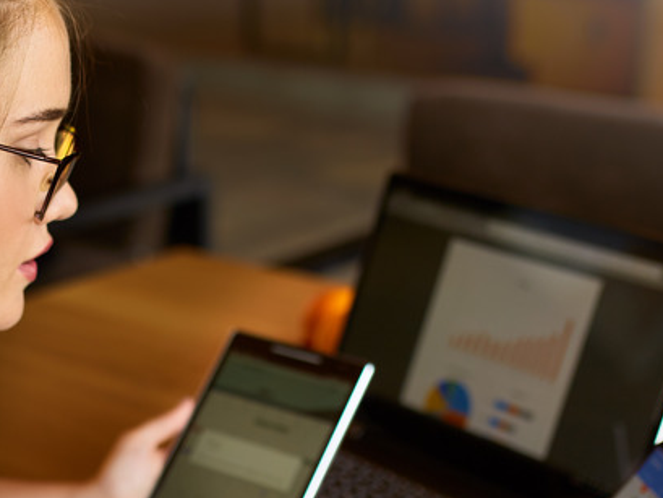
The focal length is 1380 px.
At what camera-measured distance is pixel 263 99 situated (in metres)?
7.11

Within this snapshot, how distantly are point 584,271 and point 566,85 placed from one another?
5.26 metres

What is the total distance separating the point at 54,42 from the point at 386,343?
0.59m

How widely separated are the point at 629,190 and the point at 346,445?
1108mm

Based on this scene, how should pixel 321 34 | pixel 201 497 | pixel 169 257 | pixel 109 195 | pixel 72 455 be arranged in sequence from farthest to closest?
pixel 321 34, pixel 109 195, pixel 169 257, pixel 72 455, pixel 201 497

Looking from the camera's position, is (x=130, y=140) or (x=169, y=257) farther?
(x=130, y=140)

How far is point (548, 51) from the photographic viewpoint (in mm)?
6508

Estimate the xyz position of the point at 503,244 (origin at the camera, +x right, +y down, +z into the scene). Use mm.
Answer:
(164, -4, 1346)

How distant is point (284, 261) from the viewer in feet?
14.5

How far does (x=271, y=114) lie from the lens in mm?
6804

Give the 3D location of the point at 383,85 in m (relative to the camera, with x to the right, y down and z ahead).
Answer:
(0.24, -0.78, 6.71)

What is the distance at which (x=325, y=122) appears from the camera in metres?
6.64

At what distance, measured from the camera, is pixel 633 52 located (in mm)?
6304

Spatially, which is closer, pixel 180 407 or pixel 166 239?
pixel 180 407

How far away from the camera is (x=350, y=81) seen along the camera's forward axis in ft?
22.3

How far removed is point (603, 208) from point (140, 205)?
0.88m

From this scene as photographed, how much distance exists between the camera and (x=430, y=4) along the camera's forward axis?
7.25 m

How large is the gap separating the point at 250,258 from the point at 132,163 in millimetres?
1679

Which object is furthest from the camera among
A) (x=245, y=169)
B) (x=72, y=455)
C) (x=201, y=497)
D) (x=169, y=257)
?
(x=245, y=169)

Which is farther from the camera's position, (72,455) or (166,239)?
(166,239)

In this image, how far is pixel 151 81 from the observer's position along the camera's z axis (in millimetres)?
2903

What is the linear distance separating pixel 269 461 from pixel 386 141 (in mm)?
5157

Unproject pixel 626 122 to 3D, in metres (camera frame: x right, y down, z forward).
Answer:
(0.49, -0.21, 2.38)
